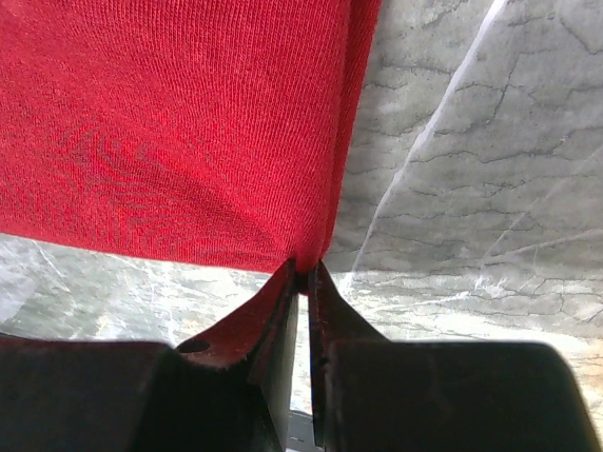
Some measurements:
Find how much deeper the spot at column 124, row 293 is than the spot at column 413, row 94 in this image.
(1) 315 mm
(2) 1464 mm
(3) 146 mm
(4) 679 mm
=> 3
Which has more distance from the camera: the spot at column 536, row 13 or the spot at column 420, row 163?
(1) the spot at column 536, row 13
(2) the spot at column 420, row 163
=> 2
How far is the spot at column 393, row 146 from where the picture was taken?
(1) 58 mm
(2) 34 mm
(3) 102 mm
=> 3
Tell me the distance from the viewpoint to the spot at column 583, row 297.
(1) 208 mm
(2) 122 mm
=> 2
Please report the distance between the lens and the spot at column 302, row 274.
(1) 378 mm
(2) 86 mm
(3) 231 mm
(4) 141 mm
=> 4
